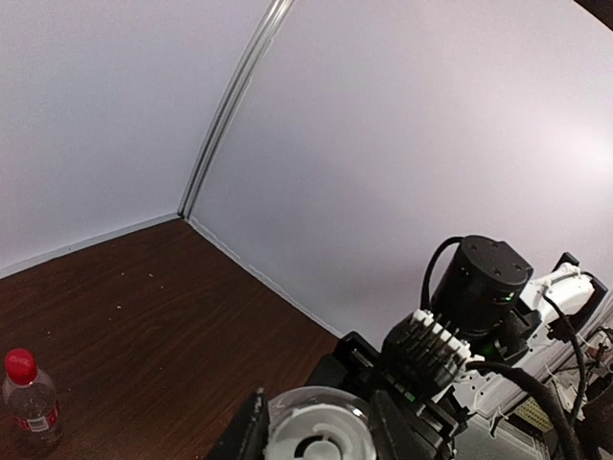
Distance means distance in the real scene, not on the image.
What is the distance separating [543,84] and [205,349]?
0.825 m

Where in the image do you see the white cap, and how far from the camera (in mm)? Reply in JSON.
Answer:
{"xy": [316, 436], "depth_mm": 78}

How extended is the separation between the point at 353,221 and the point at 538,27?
1.996 ft

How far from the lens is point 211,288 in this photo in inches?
25.24

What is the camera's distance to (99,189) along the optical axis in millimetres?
528

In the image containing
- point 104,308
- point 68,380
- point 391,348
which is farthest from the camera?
point 104,308

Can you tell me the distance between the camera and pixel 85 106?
0.402m

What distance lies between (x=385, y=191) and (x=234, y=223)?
0.396 m

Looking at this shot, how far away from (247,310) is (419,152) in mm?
480

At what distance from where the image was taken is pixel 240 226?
0.815 m

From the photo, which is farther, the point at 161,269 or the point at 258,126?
the point at 258,126

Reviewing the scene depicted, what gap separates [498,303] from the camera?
0.625 feet

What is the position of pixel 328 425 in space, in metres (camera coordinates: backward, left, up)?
(-0.080, -0.004, -0.052)

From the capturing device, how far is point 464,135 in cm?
58.3

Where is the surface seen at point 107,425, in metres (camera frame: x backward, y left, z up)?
(-0.309, 0.268, -0.240)

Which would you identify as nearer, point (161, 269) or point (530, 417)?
point (161, 269)

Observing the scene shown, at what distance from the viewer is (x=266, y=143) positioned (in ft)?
2.420

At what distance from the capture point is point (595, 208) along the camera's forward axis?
1.657 feet
